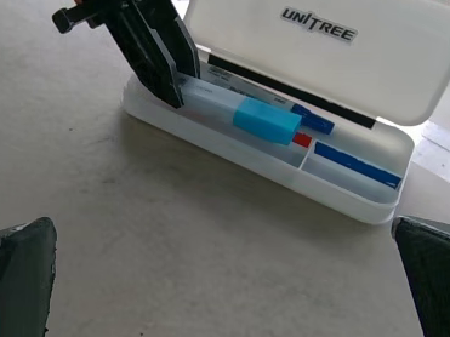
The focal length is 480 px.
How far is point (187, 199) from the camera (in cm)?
27.6
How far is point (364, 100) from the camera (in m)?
0.333
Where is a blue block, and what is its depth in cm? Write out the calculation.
Pixel: (261, 119)
Edge pixels: (237, 111), (295, 132)
Span in the image = √((295 - 237)² + (132 - 111)²) = 62 px
True span ≈ 3.8 cm
Distance = focal length · true span / span in the image = 480 · 3.8 / 62 = 29.4 cm
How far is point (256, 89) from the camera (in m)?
0.353
